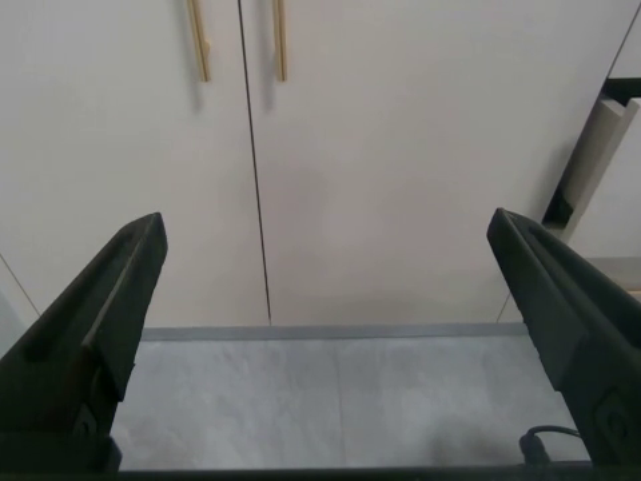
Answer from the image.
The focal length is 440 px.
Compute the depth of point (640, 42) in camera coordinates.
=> 40.1 cm
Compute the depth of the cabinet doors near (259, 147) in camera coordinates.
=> 48.2 cm
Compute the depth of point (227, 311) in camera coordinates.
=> 71.6 cm
